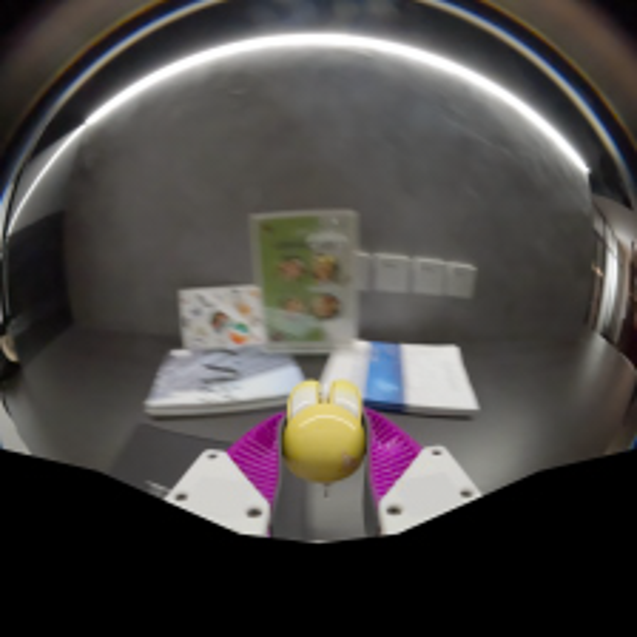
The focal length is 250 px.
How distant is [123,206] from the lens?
0.51 m

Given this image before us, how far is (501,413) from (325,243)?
1.671ft

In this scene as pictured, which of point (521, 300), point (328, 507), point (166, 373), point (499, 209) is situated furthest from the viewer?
point (521, 300)

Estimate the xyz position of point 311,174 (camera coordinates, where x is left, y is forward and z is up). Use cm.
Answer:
(1.8, 51.0, 33.1)

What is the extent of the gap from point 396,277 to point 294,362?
1.053 feet

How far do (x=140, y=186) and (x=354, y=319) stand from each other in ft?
2.31

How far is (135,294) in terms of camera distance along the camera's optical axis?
23.57 inches

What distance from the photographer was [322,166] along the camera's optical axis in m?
0.50

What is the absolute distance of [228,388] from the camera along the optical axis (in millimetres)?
432

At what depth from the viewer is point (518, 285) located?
0.60 meters

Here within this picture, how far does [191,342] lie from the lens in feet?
1.87

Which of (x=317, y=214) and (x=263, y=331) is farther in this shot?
(x=263, y=331)

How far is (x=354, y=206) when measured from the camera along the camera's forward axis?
1.760ft

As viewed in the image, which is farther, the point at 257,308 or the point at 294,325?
the point at 257,308

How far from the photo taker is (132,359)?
1.621 ft

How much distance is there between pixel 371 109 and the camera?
1.455 feet

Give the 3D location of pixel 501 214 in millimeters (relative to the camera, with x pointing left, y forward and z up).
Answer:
(-531, 524, 299)

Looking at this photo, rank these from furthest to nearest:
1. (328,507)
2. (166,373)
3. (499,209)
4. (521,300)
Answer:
(521,300), (499,209), (166,373), (328,507)

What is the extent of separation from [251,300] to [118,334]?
19.98 inches

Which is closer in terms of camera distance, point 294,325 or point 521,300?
point 294,325

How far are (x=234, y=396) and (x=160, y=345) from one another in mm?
343

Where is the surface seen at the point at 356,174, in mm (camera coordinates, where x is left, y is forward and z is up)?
(-89, 510, 334)

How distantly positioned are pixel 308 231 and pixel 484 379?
1.729ft
